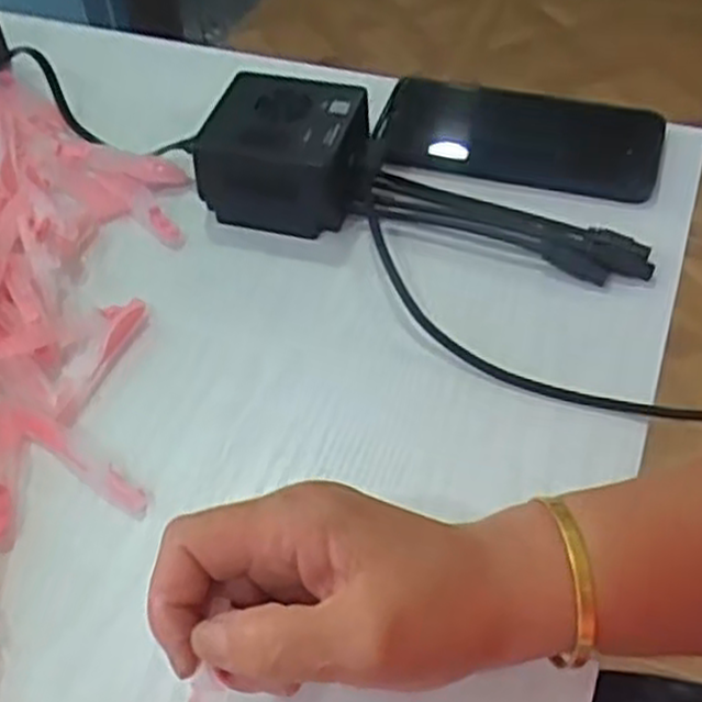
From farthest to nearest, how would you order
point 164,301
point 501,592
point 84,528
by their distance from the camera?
point 164,301
point 84,528
point 501,592

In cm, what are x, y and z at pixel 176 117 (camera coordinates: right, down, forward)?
(-11.2, -14.9, 55.9)

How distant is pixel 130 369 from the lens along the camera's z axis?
1.335ft

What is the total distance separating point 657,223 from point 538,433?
0.508 ft

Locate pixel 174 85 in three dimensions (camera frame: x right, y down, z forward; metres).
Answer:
(-0.117, -0.174, 0.579)

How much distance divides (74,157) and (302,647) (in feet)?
1.170

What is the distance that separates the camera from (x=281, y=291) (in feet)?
1.480

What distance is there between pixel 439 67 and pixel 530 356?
6.909ft

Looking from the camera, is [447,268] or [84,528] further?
[447,268]

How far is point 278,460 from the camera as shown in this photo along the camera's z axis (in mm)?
372

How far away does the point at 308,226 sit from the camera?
0.466 meters

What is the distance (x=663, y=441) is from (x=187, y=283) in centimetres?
24.1

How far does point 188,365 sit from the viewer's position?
0.417 meters

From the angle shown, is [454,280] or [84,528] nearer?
[84,528]

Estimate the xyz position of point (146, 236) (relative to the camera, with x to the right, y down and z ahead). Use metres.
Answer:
(-0.111, -0.061, 0.467)

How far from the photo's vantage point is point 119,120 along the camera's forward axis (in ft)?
1.784

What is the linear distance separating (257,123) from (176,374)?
141mm

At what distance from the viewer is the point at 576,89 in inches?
93.74

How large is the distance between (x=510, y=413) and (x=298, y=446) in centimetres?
9.6

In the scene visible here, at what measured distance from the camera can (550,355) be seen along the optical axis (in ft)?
1.472

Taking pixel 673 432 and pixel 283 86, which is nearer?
pixel 673 432

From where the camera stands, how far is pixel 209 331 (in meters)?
0.432

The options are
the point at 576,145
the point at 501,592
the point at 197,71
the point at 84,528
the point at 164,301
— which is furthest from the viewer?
the point at 197,71
